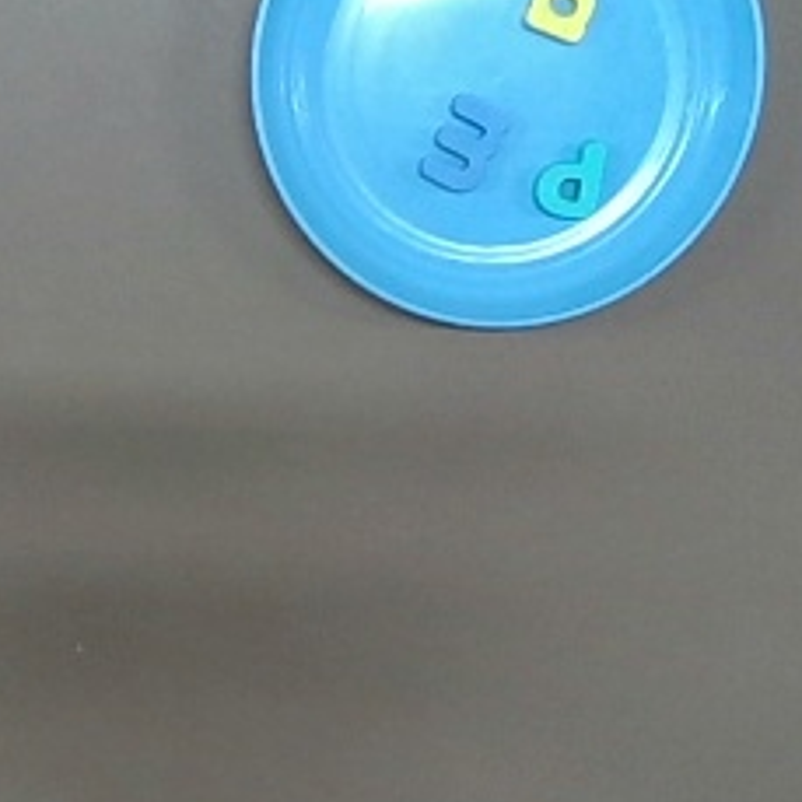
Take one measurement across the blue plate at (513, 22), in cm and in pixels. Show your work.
Actual size ≈ 19.6 cm
Edge pixels: (253, 68), (761, 68)
Size in pixels = 761 − 253 = 508 px
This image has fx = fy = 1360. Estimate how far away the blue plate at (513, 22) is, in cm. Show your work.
Depth = focal length × actual size / size in pixels = 1360 × 19.6 / 508 = 52.5 cm
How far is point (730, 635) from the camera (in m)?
0.584
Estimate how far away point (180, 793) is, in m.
0.596
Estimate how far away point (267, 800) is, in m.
0.596
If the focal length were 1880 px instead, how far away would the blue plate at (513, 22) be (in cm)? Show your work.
Depth = focal length × actual size / size in pixels = 1880 × 19.6 / 508 = 72.5 cm
